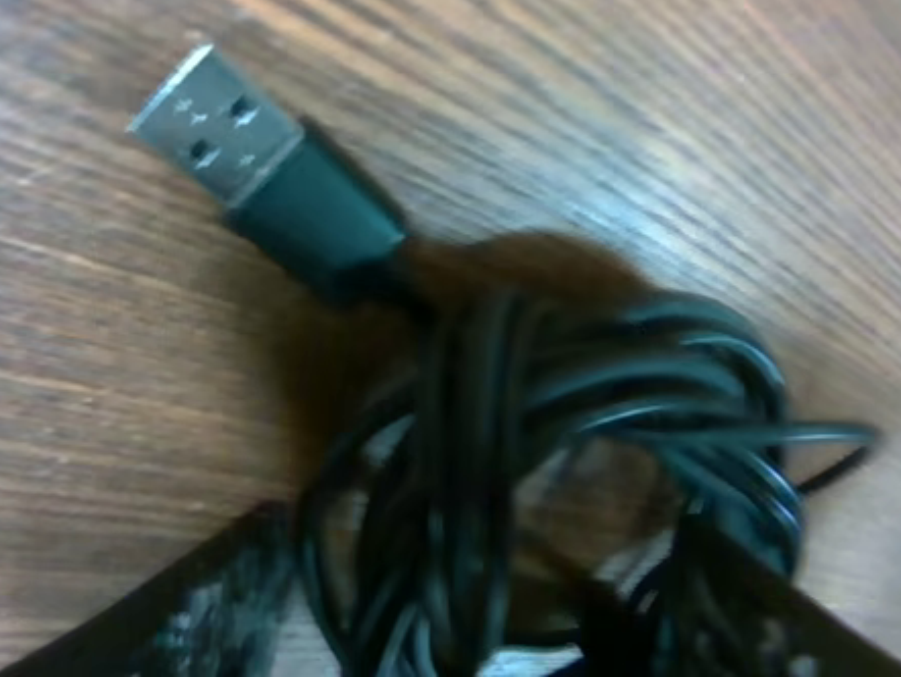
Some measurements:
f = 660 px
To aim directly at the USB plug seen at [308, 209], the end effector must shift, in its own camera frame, up.
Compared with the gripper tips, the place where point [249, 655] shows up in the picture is lower.
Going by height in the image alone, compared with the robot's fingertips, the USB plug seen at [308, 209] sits higher.
